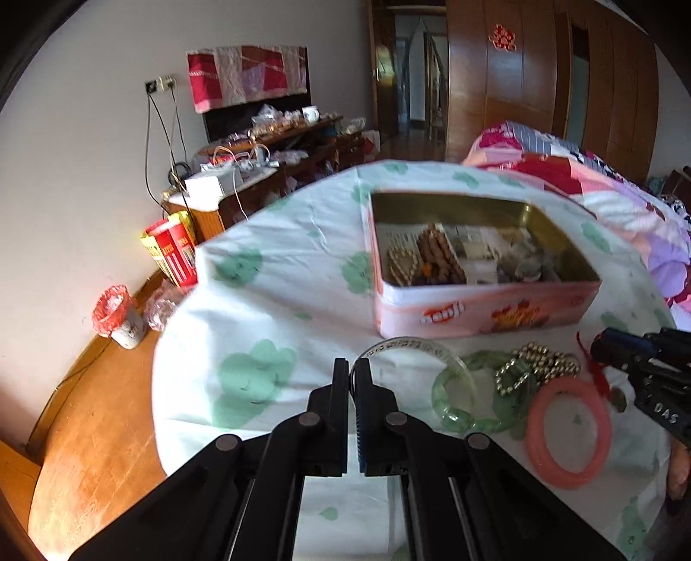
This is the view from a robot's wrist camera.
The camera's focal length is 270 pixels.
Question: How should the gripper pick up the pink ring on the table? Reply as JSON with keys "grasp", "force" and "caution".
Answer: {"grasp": "pinch across the band, one jaw inside the ring and one outside", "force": "gentle", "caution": "it may be brittle, so don't squeeze hard or drop it"}

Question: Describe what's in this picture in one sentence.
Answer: A black gripper reaches over a table with a green-patterned white cloth, holding an open box of trinkets and some bangles and beads, in a room with a bed and a cluttered cabinet behind.

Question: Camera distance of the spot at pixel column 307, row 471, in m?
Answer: 0.065

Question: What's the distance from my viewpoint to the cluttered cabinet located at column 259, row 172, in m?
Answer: 1.055

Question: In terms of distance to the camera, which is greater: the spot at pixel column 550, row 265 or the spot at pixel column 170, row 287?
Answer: spot at pixel column 170, row 287

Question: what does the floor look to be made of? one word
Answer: Wood

